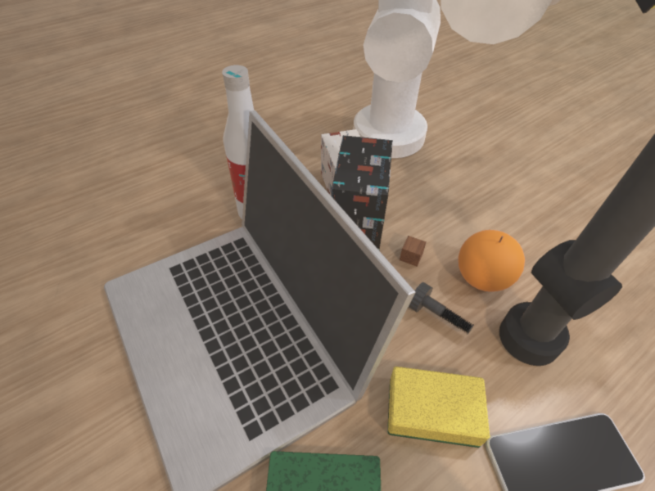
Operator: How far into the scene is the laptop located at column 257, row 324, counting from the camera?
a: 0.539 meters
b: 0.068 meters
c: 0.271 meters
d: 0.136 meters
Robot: a
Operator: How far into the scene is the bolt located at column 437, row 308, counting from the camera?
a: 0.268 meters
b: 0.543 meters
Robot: b
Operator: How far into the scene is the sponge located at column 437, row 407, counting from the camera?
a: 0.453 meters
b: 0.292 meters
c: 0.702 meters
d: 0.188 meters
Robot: a
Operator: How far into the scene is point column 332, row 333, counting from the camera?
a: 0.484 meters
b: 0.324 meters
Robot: a
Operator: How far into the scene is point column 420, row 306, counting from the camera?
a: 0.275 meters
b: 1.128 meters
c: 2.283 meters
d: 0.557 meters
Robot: d
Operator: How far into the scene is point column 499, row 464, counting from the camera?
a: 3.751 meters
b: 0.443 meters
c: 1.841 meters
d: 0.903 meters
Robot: b
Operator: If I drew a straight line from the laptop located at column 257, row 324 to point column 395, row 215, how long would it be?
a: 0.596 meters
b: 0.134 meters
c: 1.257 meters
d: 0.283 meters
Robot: d
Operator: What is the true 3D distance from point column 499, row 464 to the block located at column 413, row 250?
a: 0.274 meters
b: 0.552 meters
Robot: a
